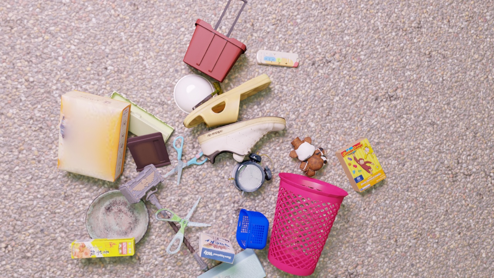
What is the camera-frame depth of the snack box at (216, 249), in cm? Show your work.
Edges: (198, 244), (234, 252)
Actual size across the view ~ 9.4 cm
Size in the image = sqrt((234 - 198)**2 + (252 - 244)**2) = 37 px
Focal length ~ 350 px
Distance from the camera = focal length * actual size / size in the image = 350 * 9.4 / 37 = 88.9 cm
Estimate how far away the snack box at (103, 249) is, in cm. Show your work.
Edges: (70, 249), (135, 246)
Actual size across the view ~ 16.0 cm
Size in the image = sqrt((135 - 70)**2 + (249 - 246)**2) = 65 px
Distance from the camera = focal length * actual size / size in the image = 350 * 16.0 / 65 = 86.2 cm
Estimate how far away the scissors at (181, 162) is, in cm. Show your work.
Edges: (201, 150), (177, 184)
Actual size across the view ~ 11.2 cm
Size in the image = sqrt((201 - 177)**2 + (184 - 150)**2) = 42 px
Distance from the camera = focal length * actual size / size in the image = 350 * 11.2 / 42 = 93.3 cm
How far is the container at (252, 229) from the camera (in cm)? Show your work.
Edges: (252, 211), (252, 248)
Actual size across the view ~ 10.0 cm
Size in the image = 248 - 211 = 37 px
Distance from the camera = focal length * actual size / size in the image = 350 * 10.0 / 37 = 94.6 cm
